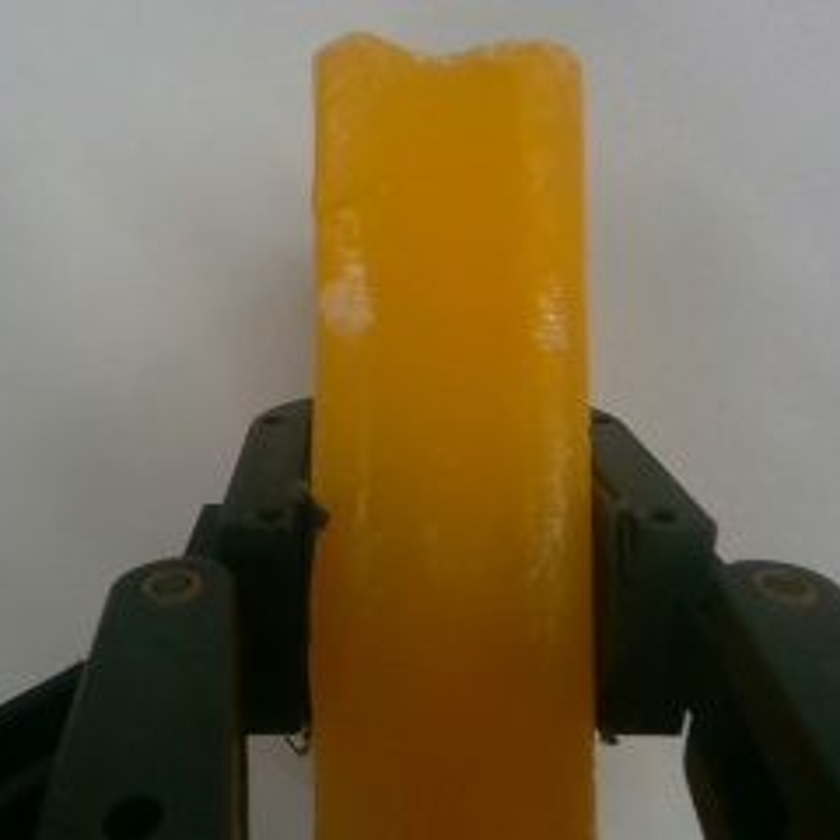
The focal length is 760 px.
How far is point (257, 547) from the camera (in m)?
0.074
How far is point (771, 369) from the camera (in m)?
0.145
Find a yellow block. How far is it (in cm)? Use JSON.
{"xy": [453, 600], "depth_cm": 7.5}
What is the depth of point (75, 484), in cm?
14.7
